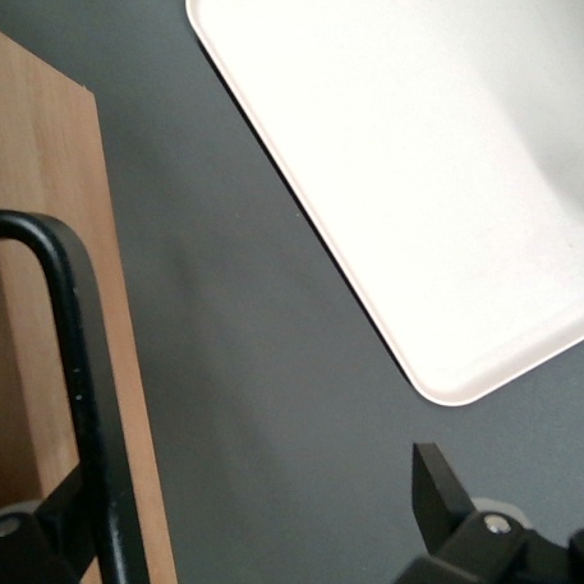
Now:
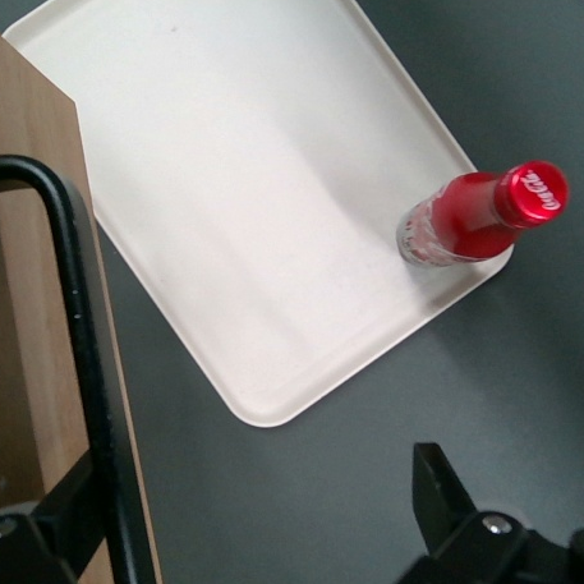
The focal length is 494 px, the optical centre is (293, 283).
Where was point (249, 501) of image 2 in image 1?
hidden
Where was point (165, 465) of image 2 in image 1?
[337, 435]
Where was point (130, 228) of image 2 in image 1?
[319, 190]
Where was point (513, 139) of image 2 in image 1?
out of view
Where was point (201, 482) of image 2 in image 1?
[372, 454]
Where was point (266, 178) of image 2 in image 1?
[468, 143]
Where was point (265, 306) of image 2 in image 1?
[455, 281]
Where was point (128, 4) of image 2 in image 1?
out of view
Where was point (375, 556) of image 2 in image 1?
hidden
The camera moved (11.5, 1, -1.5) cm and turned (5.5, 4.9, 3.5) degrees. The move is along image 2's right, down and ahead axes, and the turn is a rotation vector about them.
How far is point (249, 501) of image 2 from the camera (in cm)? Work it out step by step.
In image 1: hidden, so can't triangulate
Depth by eye ≈ 40.2 cm
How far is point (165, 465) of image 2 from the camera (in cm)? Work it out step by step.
In image 1: (337, 435)
Lens distortion: small
Without the rotation = (337, 435) rotated by (-5.5, -4.9, -3.5) degrees = (306, 486)
Parallax in x = 306 - 165 = 141 px
Pixels from centre = 306 - 293 = 13 px
Depth = (focal length * move right - pixels from centre * move ahead) / parallax = (494 * 11.5 - 13 * (-1.5)) / 141 = (5681 - (-19.5)) / 141 = 5700.5 / 141 = 40.4 cm
